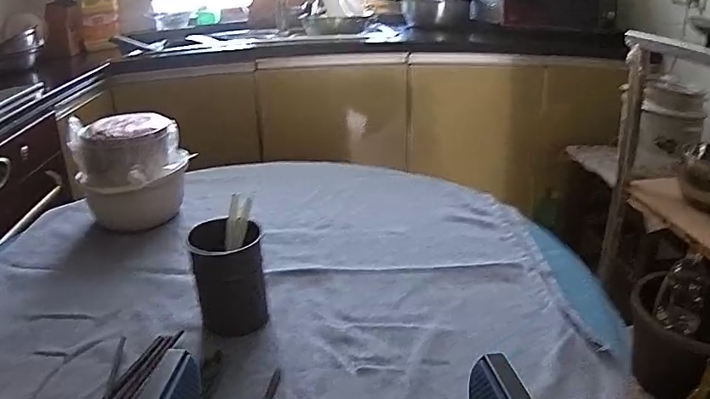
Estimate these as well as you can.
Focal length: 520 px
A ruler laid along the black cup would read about 12.5 centimetres.
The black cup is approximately 6.9 centimetres in width.
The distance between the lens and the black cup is 50.2 centimetres.
